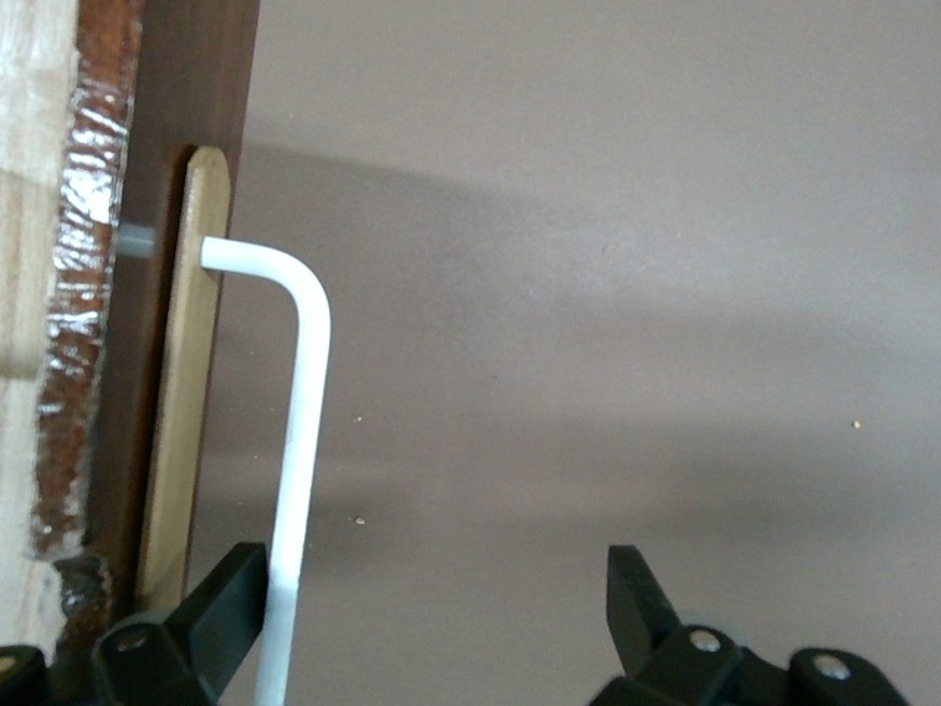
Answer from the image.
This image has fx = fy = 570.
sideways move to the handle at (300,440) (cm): left 2.9
